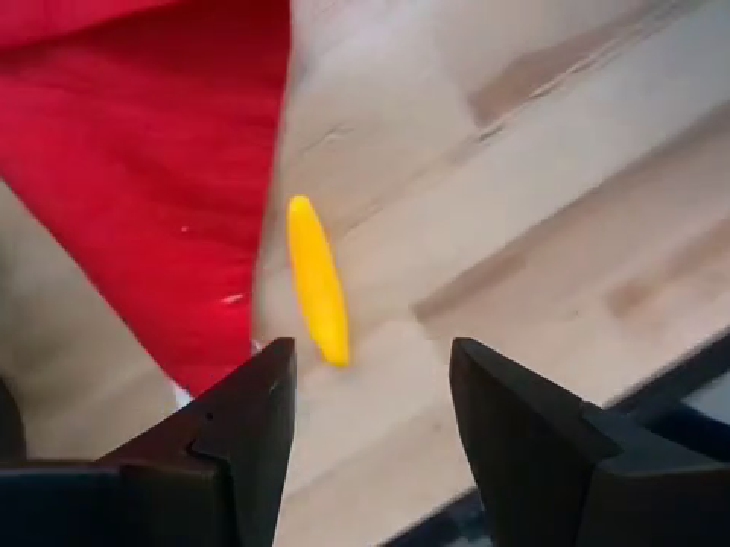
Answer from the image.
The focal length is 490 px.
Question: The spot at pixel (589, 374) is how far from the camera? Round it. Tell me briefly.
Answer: Estimated at 0.22 meters.

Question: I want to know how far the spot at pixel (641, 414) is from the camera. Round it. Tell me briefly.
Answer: I'd say 0.23 meters.

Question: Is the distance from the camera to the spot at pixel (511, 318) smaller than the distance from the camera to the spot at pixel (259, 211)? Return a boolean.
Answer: False

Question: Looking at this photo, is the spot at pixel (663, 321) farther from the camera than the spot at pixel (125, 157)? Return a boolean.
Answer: True

